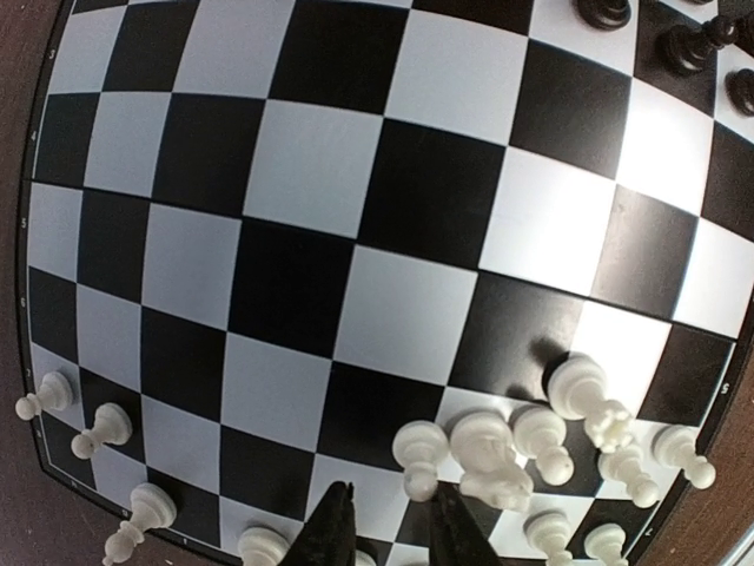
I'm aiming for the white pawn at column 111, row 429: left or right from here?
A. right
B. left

B

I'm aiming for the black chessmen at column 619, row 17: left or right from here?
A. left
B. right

B

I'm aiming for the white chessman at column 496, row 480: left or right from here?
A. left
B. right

B

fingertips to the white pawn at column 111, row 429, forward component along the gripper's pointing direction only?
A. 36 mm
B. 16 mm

B

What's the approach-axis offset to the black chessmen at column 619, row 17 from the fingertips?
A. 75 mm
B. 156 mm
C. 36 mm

C

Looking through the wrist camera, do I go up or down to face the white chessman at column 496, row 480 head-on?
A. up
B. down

A

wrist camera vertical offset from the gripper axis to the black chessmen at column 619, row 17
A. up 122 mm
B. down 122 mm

A

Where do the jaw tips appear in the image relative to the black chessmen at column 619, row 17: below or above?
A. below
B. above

A

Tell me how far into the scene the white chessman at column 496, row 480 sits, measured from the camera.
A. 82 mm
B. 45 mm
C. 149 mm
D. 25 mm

A

